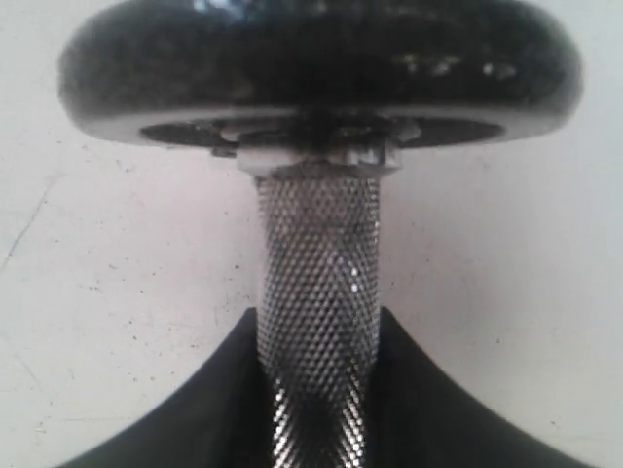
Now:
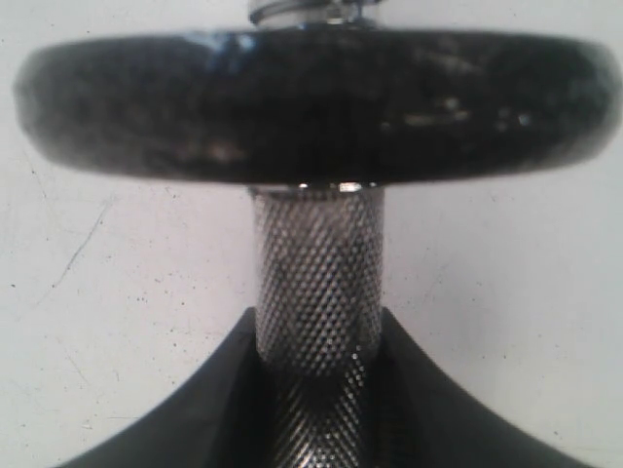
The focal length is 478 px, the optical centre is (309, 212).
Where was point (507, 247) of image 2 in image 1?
[505, 218]
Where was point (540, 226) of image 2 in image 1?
[543, 194]
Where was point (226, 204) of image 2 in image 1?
[187, 177]
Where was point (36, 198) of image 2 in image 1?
out of view
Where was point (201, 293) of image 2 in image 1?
[163, 280]
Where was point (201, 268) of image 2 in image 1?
[160, 251]
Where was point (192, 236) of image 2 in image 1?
[149, 215]
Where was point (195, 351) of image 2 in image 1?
[157, 344]
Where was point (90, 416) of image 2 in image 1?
[43, 419]
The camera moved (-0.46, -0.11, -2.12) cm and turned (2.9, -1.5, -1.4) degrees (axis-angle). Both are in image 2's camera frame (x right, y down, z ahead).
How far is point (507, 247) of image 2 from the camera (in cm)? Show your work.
In image 1: (505, 218)
Lens distortion: small
With the camera's turn undone = (505, 218) rotated by (-2.9, 1.5, 1.4) degrees = (520, 247)
Shift in x = 520 − 507 = 13 px
Pixels from centre = 520 − 309 = 211 px
Depth = (focal length × move right − pixels from centre × move ahead) / shift = (478 × (-0.46) − 211 × (-2.12)) / 13 = (-219.88 − (-447.32)) / 13 = 227.44 / 13 = 17.5 cm
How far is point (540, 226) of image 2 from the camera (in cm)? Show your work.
In image 1: (543, 194)
Lens distortion: small
With the camera's turn undone = (543, 194) rotated by (-2.9, 1.5, 1.4) degrees = (559, 224)
Shift in x = 559 − 540 = 19 px
Pixels from centre = 559 − 309 = 250 px
Depth = (focal length × move right − pixels from centre × move ahead) / shift = (478 × (-0.46) − 250 × (-2.12)) / 19 = (-219.88 − (-530)) / 19 = 310.12 / 19 = 16.3 cm
